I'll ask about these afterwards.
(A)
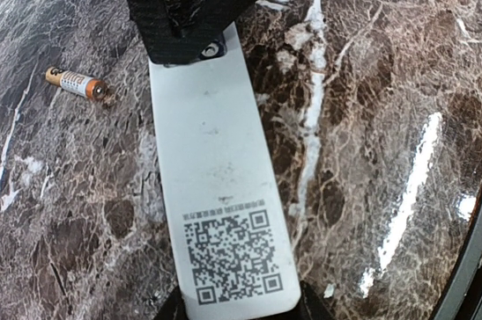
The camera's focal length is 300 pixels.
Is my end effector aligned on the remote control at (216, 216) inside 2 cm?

nope

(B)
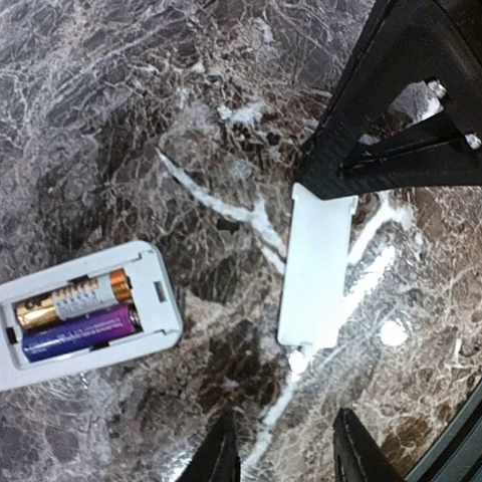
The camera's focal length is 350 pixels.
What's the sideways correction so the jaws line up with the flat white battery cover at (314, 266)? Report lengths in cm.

right: 1.1 cm

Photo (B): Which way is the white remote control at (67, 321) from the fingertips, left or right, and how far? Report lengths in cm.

left: 7.2 cm

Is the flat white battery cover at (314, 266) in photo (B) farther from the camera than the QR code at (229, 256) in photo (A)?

yep

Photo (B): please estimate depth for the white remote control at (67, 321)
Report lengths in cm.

9.6 cm

